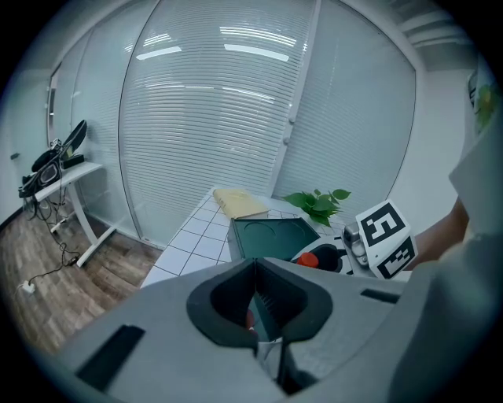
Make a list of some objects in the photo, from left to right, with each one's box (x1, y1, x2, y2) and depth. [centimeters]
- white desk: [141, 188, 344, 287], 30.3 cm
- yellow book: [213, 189, 269, 219], 45.2 cm
- dark green tray: [228, 218, 320, 261], 29.6 cm
- green leafy plant: [283, 189, 351, 227], 34.4 cm
- red cap: [297, 253, 319, 268], 16.4 cm

